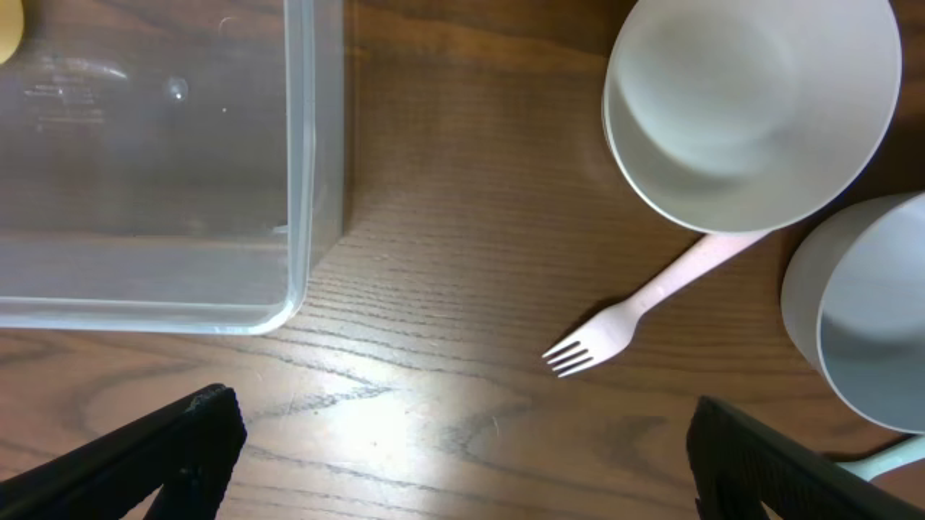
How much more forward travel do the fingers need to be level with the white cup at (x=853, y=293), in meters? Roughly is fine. 0.15 m
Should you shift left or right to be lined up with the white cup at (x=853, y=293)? right
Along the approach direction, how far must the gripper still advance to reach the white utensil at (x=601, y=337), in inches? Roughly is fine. 6 in
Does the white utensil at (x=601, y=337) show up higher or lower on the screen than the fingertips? higher
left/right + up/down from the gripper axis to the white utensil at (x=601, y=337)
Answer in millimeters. 77 mm right, 74 mm down
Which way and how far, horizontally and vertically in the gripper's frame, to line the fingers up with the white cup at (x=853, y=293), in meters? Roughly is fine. 0.22 m right, 0.05 m down
